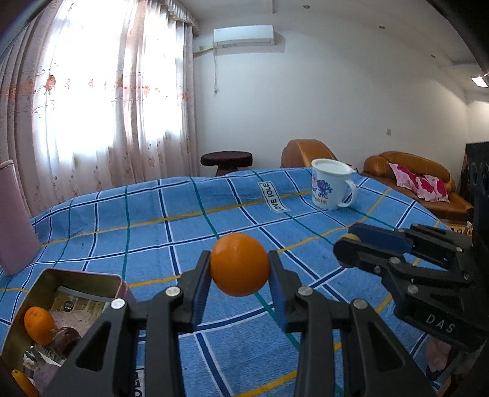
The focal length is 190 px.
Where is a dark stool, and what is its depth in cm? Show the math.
Position in the image: (228, 162)
Edge pixels: (205, 165), (252, 158)
Size in pixels = √((252 - 205)² + (165 - 158)²) = 48 px
Real size ≈ 53.0 cm
Distance from the camera = focal length × real size / size in pixels = 190 × 53.0 / 48 = 209.8 cm
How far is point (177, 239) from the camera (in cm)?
29.7
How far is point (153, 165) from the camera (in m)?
1.586
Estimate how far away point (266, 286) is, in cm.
20.7
